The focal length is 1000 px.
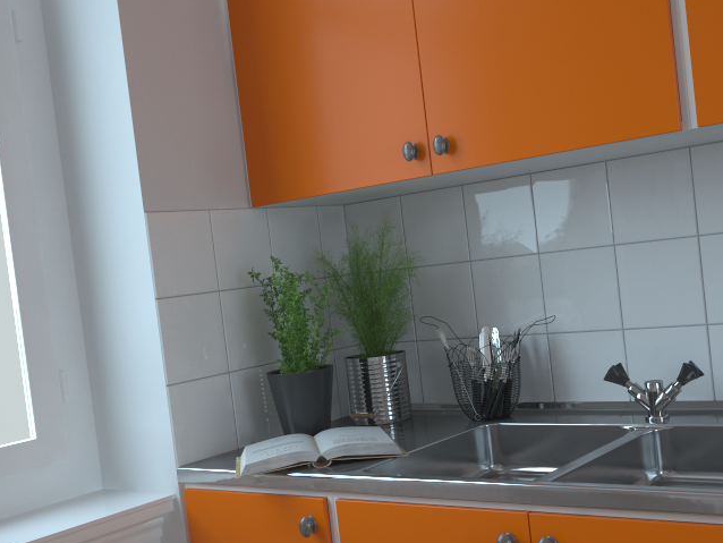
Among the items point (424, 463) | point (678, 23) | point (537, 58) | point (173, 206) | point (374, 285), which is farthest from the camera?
point (374, 285)

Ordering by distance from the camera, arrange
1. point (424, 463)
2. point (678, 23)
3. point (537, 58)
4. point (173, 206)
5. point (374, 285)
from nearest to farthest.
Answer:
point (678, 23), point (537, 58), point (424, 463), point (173, 206), point (374, 285)

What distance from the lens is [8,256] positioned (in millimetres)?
2164

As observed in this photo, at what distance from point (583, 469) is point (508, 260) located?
2.39 ft

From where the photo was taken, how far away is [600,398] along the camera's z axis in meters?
2.25

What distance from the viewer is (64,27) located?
2260 mm

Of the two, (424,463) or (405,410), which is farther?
(405,410)

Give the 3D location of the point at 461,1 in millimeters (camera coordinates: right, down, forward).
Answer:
(196, -526, 1983)

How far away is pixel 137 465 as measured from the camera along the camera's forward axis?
7.30 feet

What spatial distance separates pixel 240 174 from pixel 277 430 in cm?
61

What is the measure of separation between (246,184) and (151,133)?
11.6 inches

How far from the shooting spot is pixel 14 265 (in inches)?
85.0

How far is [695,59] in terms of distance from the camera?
1.71 meters

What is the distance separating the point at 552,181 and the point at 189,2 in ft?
3.01

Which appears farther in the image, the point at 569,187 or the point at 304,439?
the point at 569,187

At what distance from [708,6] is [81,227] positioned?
139 centimetres

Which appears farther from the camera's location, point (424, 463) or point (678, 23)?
point (424, 463)

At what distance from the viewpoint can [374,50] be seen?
2122 millimetres

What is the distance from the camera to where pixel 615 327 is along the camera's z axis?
7.27ft

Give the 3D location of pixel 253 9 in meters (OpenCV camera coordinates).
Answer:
(-0.25, -0.60, 2.33)

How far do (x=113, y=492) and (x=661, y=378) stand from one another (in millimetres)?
1239

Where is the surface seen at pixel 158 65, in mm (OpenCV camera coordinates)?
(-444, -449, 2213)

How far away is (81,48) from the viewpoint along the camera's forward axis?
2.23 m
